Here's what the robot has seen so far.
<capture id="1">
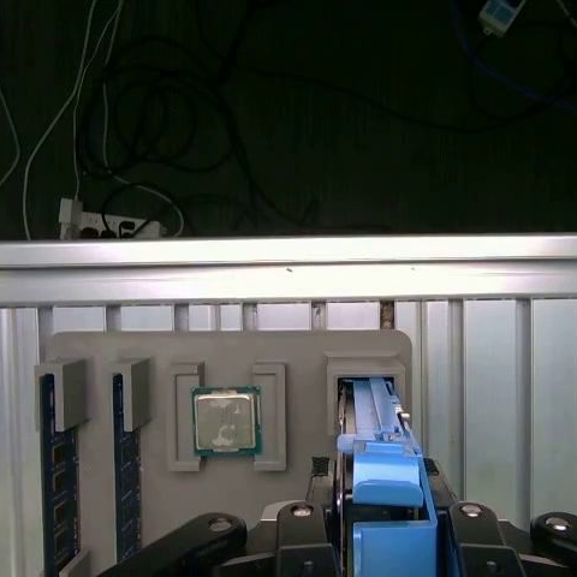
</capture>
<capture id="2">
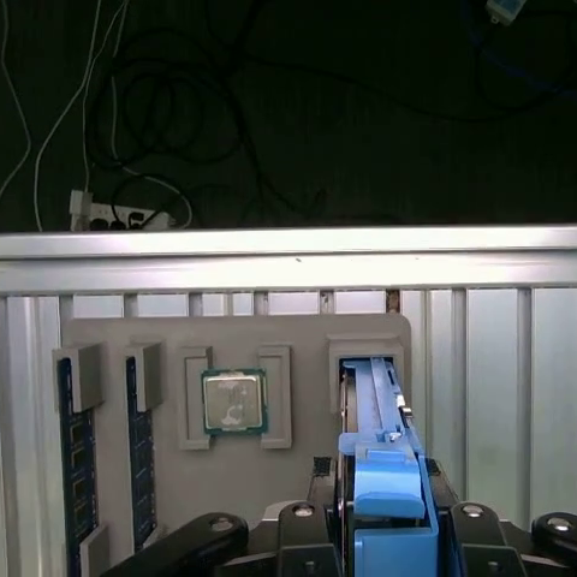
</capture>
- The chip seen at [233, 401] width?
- 3.5 centimeters
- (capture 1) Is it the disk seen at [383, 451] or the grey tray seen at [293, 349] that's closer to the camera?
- the disk
